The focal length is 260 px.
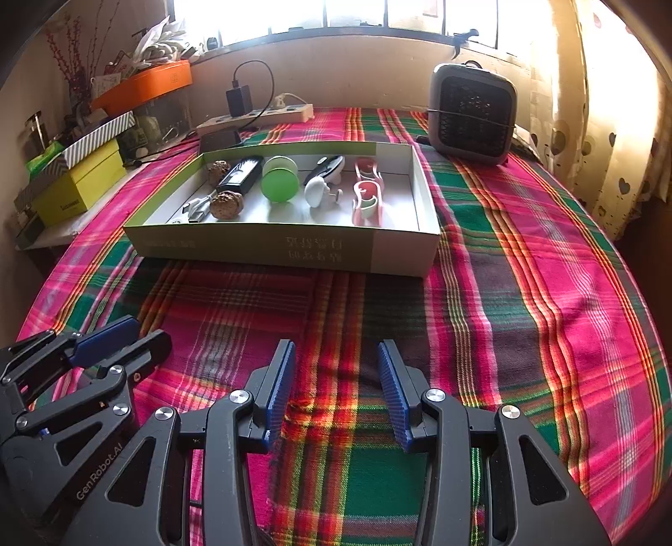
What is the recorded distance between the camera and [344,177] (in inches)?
9.59

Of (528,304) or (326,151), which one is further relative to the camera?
(326,151)

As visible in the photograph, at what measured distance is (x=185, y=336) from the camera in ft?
0.451

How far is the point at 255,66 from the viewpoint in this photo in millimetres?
454

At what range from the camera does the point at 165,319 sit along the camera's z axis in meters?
0.146

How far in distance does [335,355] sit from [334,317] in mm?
23

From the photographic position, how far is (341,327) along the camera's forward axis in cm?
13.9

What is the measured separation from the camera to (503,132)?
234 mm

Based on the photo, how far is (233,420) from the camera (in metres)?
0.066

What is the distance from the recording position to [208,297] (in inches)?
6.17

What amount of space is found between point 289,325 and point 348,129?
1.197 feet

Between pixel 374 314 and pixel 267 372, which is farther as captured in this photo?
pixel 374 314

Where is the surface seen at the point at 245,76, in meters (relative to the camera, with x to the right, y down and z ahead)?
(-0.225, -0.521, 0.470)

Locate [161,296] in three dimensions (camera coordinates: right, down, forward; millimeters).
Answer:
(-127, 11, 159)

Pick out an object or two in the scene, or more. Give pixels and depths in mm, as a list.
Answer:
- grey heater (473, 114): 236 mm
- shallow green-and-white cardboard box (261, 248): 156 mm
- green round lid (279, 185): 208 mm
- black charger (239, 101): 411 mm
- white knob (317, 191): 197 mm

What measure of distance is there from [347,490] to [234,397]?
6.4 cm

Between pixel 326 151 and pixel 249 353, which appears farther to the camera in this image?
pixel 326 151

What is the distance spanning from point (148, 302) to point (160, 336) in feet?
0.181
